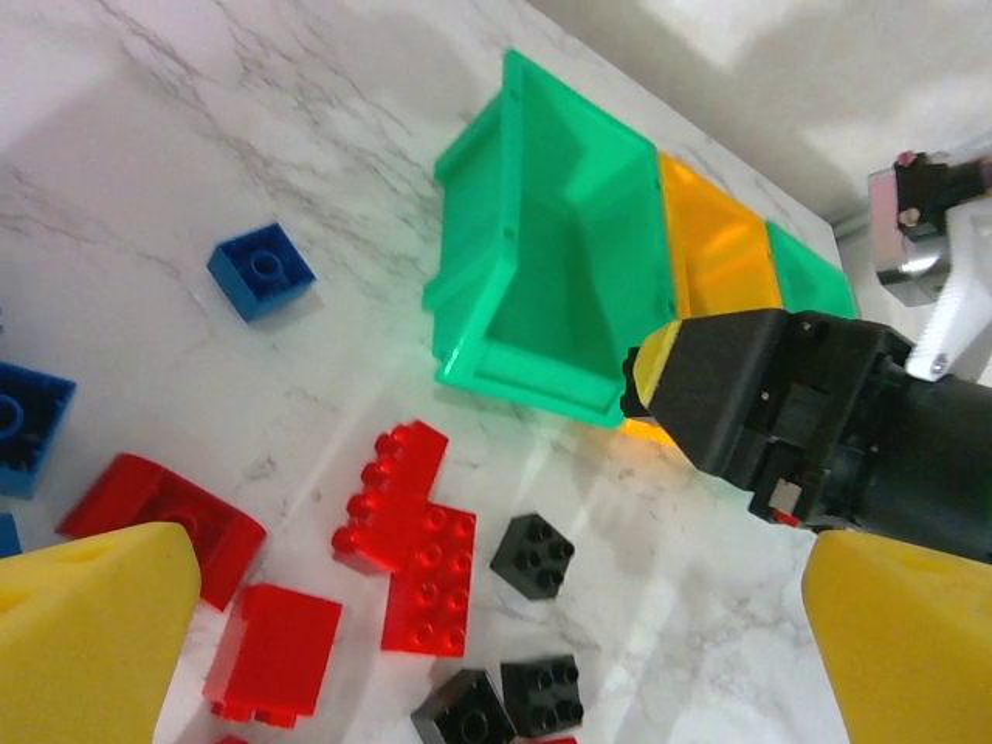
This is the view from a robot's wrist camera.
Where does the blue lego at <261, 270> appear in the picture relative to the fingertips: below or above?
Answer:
In the picture, the blue lego at <261, 270> is above the fingertips.
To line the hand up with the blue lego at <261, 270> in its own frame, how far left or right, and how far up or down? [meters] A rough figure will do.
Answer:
Aligning the claw with the blue lego at <261, 270> in gripper coordinates takes 0.11 m left and 0.02 m down.
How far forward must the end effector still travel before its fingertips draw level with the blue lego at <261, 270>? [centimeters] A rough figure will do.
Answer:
The fingertips would draw level with the blue lego at <261, 270> after a forward move of 18 cm.
